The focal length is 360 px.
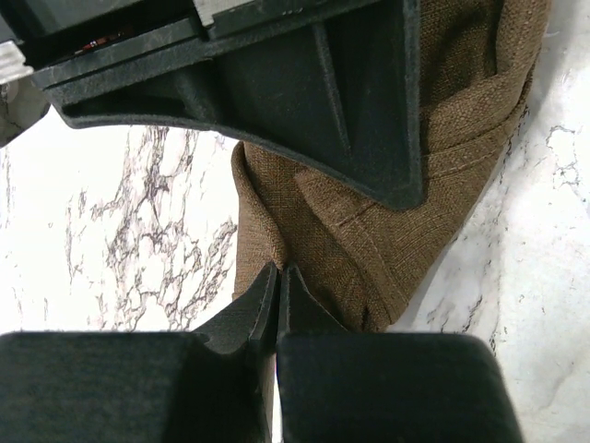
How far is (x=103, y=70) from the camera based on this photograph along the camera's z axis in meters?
0.09

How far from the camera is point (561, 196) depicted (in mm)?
126

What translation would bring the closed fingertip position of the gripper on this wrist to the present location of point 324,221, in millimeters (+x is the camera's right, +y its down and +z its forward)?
(17, -21, -3)

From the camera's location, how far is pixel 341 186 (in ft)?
0.47

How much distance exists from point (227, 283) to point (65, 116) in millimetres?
146

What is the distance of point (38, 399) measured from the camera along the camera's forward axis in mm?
30

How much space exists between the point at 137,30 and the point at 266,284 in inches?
3.10

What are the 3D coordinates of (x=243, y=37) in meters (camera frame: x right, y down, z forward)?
(-0.013, -0.045, 0.086)

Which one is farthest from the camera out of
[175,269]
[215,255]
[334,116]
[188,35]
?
[175,269]

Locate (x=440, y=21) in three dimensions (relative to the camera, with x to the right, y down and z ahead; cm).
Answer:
(4.9, -7.1, 12.4)

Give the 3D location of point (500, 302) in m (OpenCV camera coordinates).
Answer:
(0.079, 0.030, 0.139)

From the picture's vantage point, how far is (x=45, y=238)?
0.39 metres

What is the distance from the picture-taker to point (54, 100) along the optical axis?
96 millimetres

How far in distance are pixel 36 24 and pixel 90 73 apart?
17 millimetres

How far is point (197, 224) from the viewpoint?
0.24m

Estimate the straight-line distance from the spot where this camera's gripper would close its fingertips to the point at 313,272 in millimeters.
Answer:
14

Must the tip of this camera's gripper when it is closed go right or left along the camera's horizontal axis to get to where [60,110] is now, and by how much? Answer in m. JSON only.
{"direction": "left", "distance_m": 0.058}

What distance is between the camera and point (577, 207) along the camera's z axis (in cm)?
12.4

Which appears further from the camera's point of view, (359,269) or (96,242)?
(96,242)

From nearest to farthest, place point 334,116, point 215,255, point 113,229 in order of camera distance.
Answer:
point 334,116, point 215,255, point 113,229

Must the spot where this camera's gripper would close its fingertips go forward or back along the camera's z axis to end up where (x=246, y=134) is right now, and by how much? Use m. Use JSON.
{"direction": "back", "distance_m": 0.036}

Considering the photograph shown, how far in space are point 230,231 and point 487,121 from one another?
153 mm

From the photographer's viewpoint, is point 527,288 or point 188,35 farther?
point 527,288

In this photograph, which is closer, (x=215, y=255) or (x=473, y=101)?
(x=473, y=101)

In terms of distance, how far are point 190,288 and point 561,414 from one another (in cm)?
21.0

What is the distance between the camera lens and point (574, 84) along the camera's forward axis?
0.12 meters
